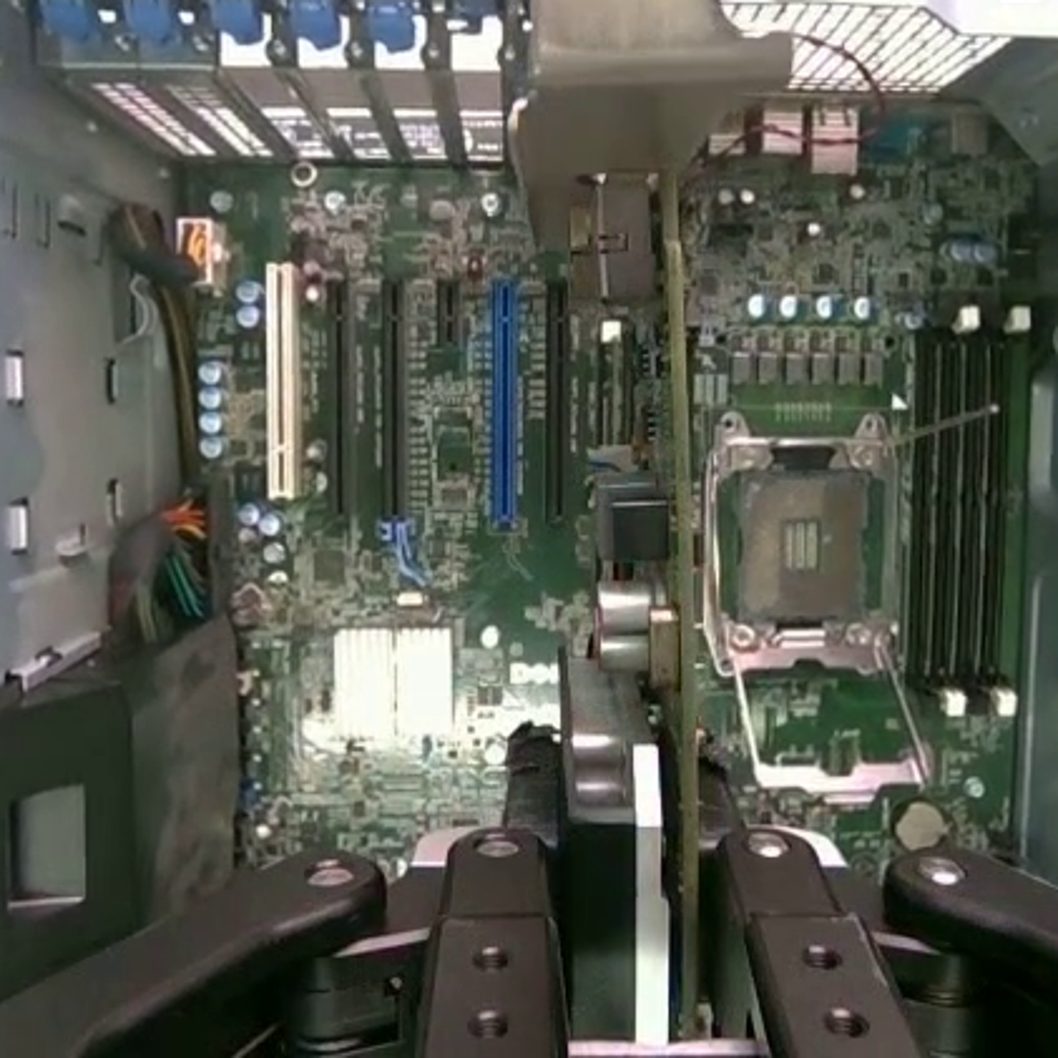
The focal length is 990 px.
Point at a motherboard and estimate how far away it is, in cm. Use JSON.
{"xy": [433, 672], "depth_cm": 37.8}
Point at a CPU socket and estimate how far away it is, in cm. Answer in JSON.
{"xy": [800, 544], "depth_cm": 38.6}
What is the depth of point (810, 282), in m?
0.38
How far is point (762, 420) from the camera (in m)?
0.38
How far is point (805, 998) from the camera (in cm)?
7.9
